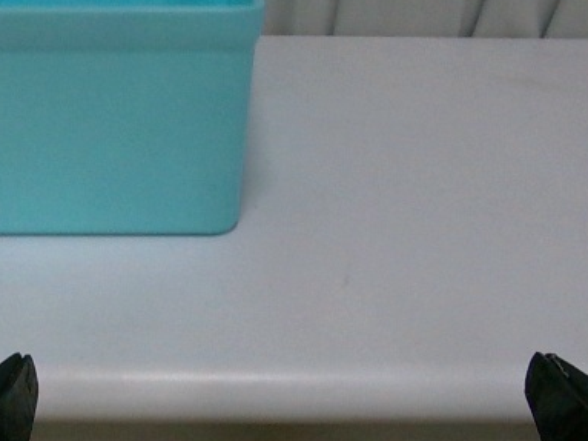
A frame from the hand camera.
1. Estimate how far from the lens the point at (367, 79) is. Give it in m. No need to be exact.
0.59 meters.
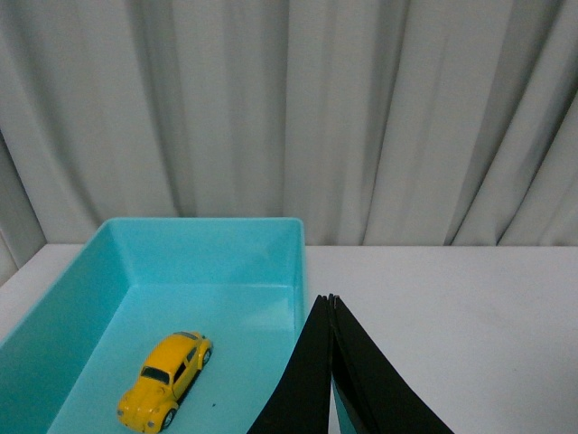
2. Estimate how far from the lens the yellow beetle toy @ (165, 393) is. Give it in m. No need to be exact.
0.32 meters.
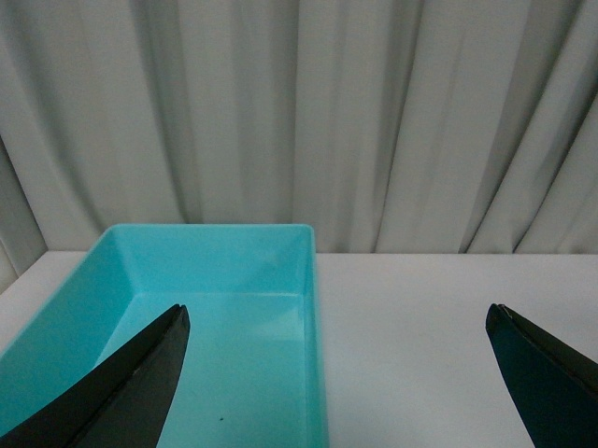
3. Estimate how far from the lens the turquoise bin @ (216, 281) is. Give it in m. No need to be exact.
0.48 meters.
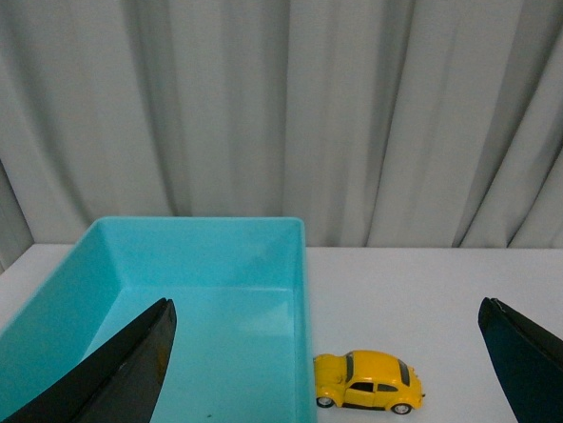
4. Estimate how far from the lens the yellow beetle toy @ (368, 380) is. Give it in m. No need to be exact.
0.33 meters.
